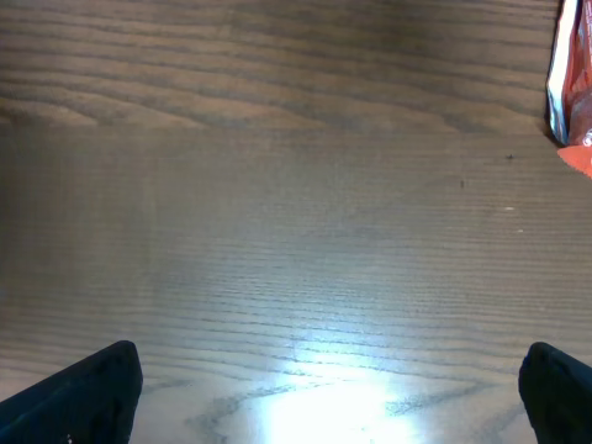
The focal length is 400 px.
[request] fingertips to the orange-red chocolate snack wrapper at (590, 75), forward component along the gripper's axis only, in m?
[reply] 0.216 meters
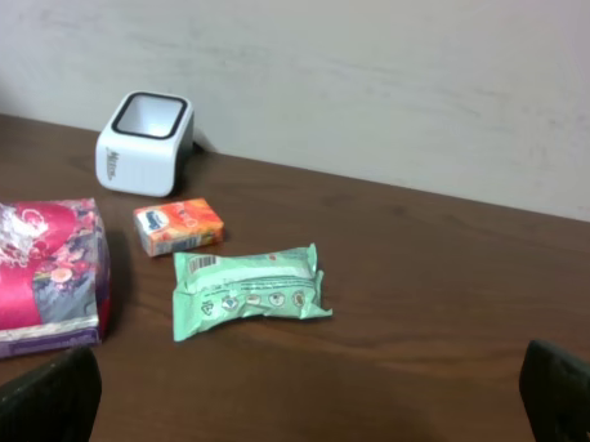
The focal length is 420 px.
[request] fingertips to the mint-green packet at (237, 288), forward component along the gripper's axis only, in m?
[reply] 0.202 meters
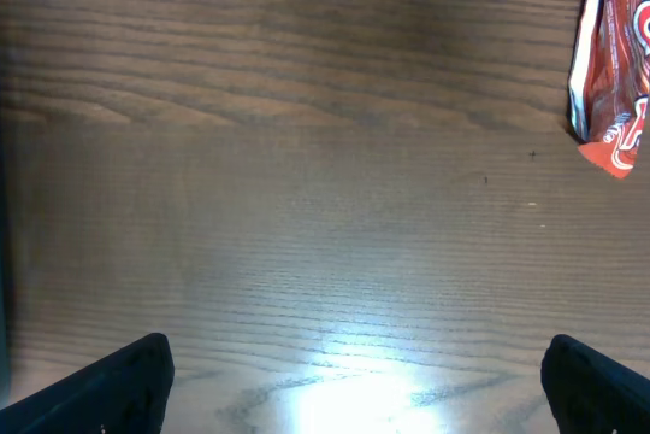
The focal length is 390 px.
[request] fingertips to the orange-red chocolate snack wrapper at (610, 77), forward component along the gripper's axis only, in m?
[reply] 0.217 meters
